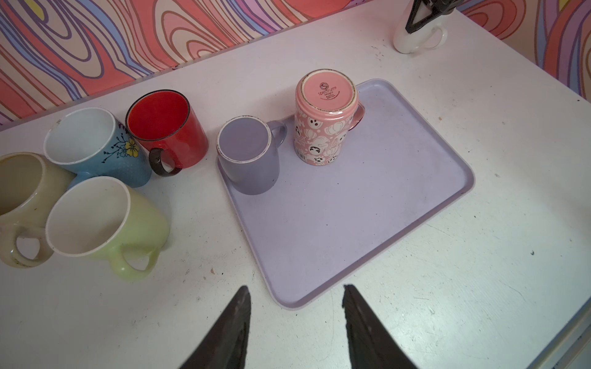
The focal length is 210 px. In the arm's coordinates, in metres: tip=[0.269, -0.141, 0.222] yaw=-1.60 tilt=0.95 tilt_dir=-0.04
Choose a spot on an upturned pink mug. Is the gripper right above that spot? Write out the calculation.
Upturned pink mug: at (322, 128)
Spot straight below the gripper: (292, 298)
Gap right in the image: about 0.039 m
Gap up in the image: about 0.189 m
Image right, in the arm's axes = (cos(yaw), sin(yaw)) = (cos(-1.60), sin(-1.60)) = (-0.029, -1.000)
Image up, in the arm's axes = (-sin(yaw), cos(yaw)) = (1.000, -0.029)
Move = gap right * image right + gap up * image up = 0.039 * (-0.029, -1.000) + 0.189 * (1.000, -0.029) = (0.188, -0.044) m
Target = tip + move = (0.269, -0.141) + (0.188, -0.044) = (0.457, -0.185) m
Distance to move = sqrt(0.188^2 + (-0.044)^2) = 0.193 m
Lined up (within 0.02 m)? 0.193 >= 0.02, so no
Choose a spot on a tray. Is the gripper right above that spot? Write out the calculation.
Tray: at (351, 239)
Spot straight below the gripper: (292, 298)
Gap right in the image: about 0.090 m
Gap up in the image: about 0.074 m
Image right, in the arm's axes = (cos(yaw), sin(yaw)) = (cos(-1.60), sin(-1.60)) = (-0.029, -1.000)
Image up, in the arm's axes = (-sin(yaw), cos(yaw)) = (1.000, -0.029)
Move = gap right * image right + gap up * image up = 0.090 * (-0.029, -1.000) + 0.074 * (1.000, -0.029) = (0.071, -0.092) m
Target = tip + move = (0.269, -0.141) + (0.071, -0.092) = (0.340, -0.233) m
Distance to move = sqrt(0.071^2 + (-0.092)^2) = 0.116 m
Lined up (within 0.02 m)? 0.116 >= 0.02, so no
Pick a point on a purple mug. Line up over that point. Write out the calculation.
Purple mug: at (252, 160)
Spot straight below the gripper: (292, 298)
Gap right in the image: about -0.052 m
Gap up in the image: about 0.148 m
Image right, in the arm's axes = (cos(yaw), sin(yaw)) = (cos(-1.60), sin(-1.60)) = (-0.029, -1.000)
Image up, in the arm's axes = (-sin(yaw), cos(yaw)) = (1.000, -0.029)
Move = gap right * image right + gap up * image up = -0.052 * (-0.029, -1.000) + 0.148 * (1.000, -0.029) = (0.150, 0.048) m
Target = tip + move = (0.269, -0.141) + (0.150, 0.048) = (0.419, -0.093) m
Distance to move = sqrt(0.150^2 + 0.048^2) = 0.157 m
Lined up already (within 0.02 m)? 0.157 >= 0.02, so no
